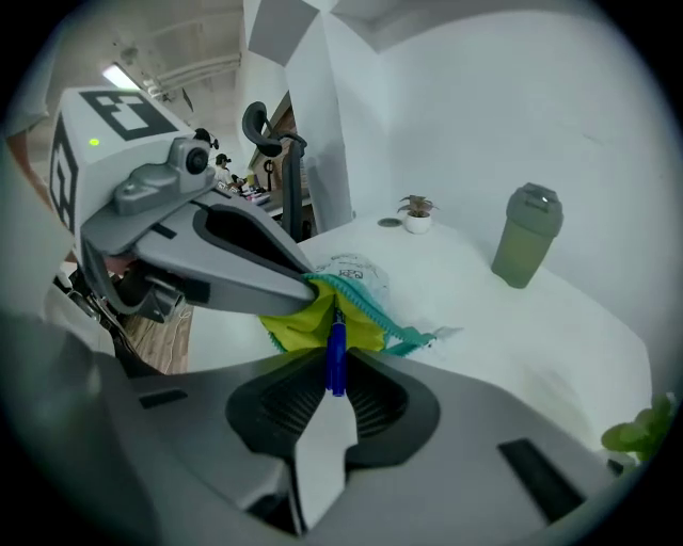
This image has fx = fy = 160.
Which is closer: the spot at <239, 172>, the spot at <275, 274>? the spot at <275, 274>
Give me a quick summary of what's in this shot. Two grey grippers work over a white table, one holding a blue pen and the other gripping a yellow and teal zippered pouch, with a green shaker bottle and potted plants nearby.
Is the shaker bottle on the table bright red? No, it's green
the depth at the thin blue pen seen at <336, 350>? about 10.9 centimetres
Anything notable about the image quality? Fisheye distortion with dark corners
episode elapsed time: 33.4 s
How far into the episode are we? We're 33.4 s into the episode.
